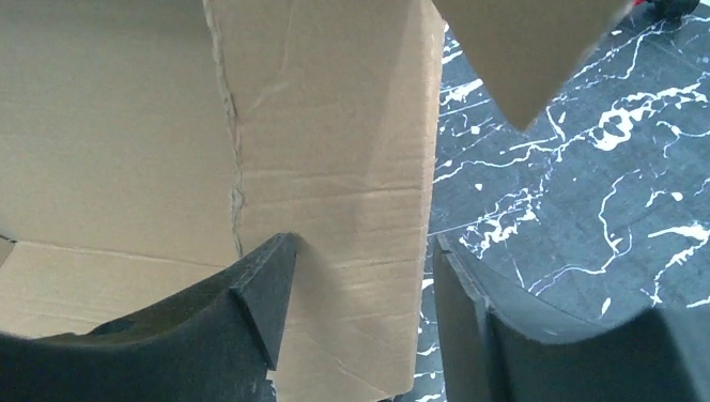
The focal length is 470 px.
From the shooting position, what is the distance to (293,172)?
14.0 centimetres

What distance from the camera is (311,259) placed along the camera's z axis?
160mm

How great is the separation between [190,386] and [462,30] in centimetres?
8.1

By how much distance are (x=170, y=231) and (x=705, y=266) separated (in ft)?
1.016

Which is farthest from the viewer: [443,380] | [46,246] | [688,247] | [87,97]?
[46,246]

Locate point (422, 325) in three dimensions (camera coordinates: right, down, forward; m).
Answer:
(0.038, 0.069, 0.256)

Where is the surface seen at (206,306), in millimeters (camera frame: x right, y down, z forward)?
(-27, 19, 87)

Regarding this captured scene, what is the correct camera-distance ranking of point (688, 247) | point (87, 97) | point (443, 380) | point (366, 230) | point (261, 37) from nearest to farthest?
point (261, 37), point (366, 230), point (87, 97), point (443, 380), point (688, 247)

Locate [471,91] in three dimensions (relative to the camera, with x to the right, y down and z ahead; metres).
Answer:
(0.089, -0.084, 0.347)

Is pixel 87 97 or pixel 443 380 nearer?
pixel 87 97

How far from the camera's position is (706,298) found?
24.6 cm

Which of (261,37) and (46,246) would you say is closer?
(261,37)

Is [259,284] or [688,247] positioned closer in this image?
[259,284]

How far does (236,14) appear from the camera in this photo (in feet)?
0.369

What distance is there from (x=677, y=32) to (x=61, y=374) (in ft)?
1.511

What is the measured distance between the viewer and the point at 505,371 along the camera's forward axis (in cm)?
6.1

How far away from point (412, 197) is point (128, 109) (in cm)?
13.7

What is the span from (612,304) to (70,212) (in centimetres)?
31.2

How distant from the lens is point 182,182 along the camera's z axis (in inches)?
9.44

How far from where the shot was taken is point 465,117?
333mm

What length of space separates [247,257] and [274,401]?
15.0 cm

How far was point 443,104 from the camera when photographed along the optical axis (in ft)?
1.127

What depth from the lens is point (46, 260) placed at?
0.990 ft
